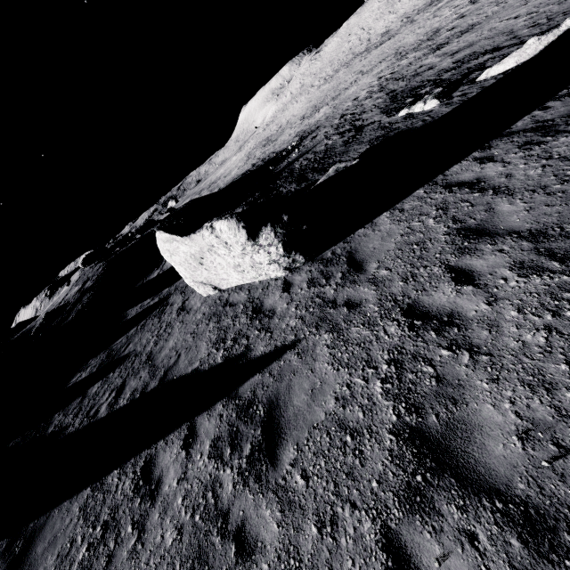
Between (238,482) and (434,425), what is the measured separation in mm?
2967

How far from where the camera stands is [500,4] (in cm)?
1916

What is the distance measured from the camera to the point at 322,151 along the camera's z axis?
60.5ft

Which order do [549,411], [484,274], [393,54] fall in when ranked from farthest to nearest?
[393,54] > [484,274] > [549,411]

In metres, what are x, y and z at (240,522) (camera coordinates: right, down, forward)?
(-0.60, 3.24, 3.89)

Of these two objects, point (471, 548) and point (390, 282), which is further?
point (390, 282)

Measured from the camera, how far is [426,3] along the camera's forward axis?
40.8 meters

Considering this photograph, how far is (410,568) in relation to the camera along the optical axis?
274 cm

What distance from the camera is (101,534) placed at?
5.00 metres

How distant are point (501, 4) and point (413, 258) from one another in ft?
84.1

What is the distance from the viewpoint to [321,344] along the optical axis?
5496 mm

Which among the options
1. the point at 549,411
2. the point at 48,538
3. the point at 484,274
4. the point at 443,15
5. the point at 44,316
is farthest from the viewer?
the point at 443,15

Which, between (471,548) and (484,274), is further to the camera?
(484,274)

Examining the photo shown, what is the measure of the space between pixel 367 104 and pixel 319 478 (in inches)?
986

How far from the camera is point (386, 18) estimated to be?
51156 mm

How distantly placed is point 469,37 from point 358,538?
2614 cm

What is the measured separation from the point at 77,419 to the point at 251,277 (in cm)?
660

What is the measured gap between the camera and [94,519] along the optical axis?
533cm

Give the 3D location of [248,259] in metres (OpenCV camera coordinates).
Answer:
(-1.03, -0.72, 8.11)

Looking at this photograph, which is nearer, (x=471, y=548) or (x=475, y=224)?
(x=471, y=548)

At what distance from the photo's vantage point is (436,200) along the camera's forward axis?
6883 millimetres

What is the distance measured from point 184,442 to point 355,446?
349 cm

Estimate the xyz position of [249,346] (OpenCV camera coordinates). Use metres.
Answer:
(-0.82, 1.45, 6.66)
